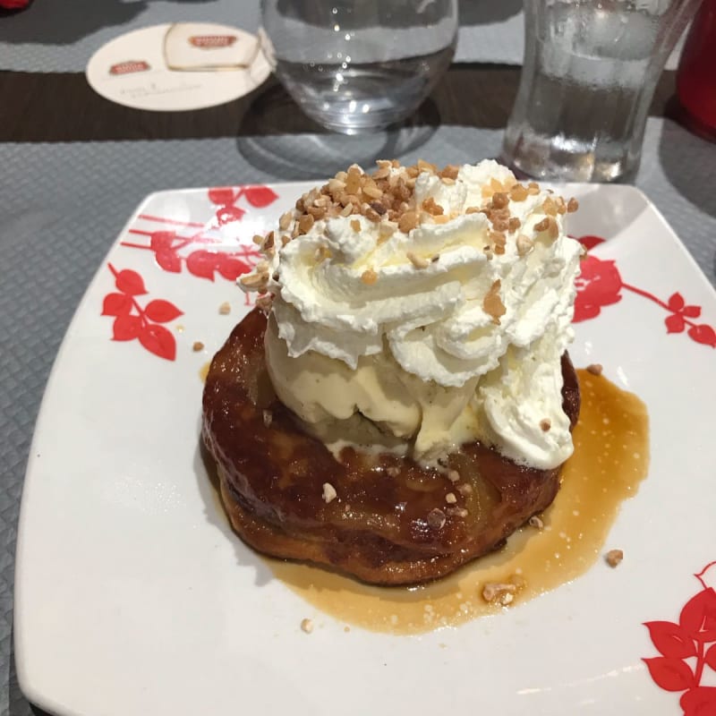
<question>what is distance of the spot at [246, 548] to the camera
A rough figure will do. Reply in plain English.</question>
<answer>The depth is 0.34 m.</answer>
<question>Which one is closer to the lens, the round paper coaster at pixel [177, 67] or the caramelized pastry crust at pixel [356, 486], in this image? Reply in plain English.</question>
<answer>Closer: the caramelized pastry crust</answer>
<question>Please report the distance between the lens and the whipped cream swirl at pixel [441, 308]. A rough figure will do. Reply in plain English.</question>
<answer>0.31 m from the camera.</answer>
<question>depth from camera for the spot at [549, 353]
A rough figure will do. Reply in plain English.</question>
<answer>About 0.34 m.</answer>
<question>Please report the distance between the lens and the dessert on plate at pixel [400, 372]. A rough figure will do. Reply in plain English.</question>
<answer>The dessert on plate at pixel [400, 372] sits about 0.32 m away.</answer>
